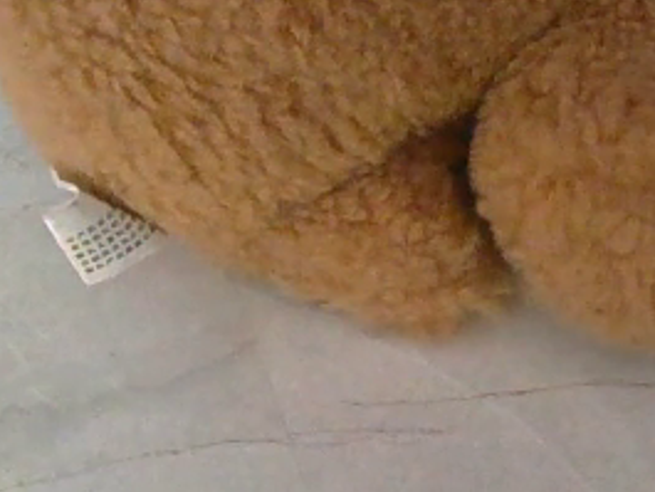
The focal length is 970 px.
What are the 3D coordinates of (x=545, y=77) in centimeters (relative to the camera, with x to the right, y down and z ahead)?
(3.8, -2.9, 16.6)

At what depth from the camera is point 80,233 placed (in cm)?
19.4

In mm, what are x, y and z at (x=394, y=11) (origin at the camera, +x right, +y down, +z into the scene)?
(11, -37, 154)

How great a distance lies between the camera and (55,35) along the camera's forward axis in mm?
164

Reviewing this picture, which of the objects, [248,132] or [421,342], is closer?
[248,132]

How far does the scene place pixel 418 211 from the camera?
0.592ft

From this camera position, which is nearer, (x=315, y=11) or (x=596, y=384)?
(x=315, y=11)

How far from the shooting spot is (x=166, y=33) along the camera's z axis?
156 millimetres

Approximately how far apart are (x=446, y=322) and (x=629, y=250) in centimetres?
4.5

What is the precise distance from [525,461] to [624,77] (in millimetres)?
71

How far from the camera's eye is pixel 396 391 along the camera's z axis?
18.9cm

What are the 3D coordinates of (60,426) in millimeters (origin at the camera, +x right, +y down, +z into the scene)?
(-52, 36, 204)

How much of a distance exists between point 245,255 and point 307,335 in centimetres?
2.1

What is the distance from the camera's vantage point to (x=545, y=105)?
0.163 meters

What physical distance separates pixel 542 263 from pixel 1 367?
0.391 ft

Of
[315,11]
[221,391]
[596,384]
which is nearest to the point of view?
[315,11]

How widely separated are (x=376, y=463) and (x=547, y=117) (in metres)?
0.070

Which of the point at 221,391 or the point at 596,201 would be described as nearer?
the point at 596,201

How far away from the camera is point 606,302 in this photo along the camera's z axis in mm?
159

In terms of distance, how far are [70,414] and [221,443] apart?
34mm

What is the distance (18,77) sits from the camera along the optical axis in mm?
176

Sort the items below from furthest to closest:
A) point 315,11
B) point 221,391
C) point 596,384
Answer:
point 221,391 > point 596,384 > point 315,11

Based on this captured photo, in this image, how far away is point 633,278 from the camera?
15.4 centimetres
